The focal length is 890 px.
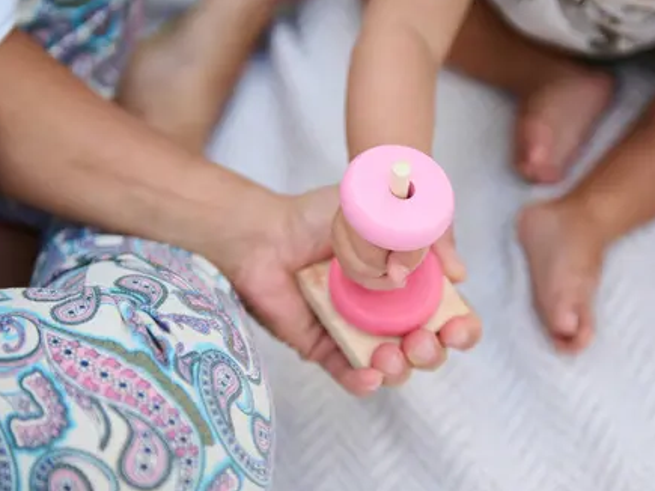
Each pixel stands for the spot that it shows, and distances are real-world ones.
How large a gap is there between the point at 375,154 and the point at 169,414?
0.16m

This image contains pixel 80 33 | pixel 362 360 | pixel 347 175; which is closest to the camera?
pixel 347 175

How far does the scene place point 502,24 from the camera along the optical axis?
2.49ft

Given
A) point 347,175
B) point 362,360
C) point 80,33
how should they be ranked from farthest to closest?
1. point 80,33
2. point 362,360
3. point 347,175

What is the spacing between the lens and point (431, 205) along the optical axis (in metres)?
0.42

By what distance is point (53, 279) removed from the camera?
21.0 inches

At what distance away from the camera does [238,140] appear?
72 cm

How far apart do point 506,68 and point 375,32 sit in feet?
0.65

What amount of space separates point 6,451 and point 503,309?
366 millimetres

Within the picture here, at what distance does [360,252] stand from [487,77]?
1.13 ft

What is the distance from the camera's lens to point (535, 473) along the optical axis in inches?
22.7

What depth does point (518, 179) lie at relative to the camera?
71 centimetres

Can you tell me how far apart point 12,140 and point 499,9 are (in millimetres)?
395

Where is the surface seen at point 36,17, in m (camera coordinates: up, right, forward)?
(0.16, -0.20, 0.62)

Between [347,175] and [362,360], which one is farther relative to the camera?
[362,360]

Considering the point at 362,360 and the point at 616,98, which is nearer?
the point at 362,360

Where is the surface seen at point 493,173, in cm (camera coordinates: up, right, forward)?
(6, 13, 72)

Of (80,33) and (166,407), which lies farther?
(80,33)

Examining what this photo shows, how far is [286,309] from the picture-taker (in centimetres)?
58

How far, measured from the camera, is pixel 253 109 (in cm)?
74

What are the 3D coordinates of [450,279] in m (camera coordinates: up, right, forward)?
(-0.02, 0.08, 0.56)

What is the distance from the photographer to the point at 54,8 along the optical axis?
63 centimetres

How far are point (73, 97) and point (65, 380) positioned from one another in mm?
241
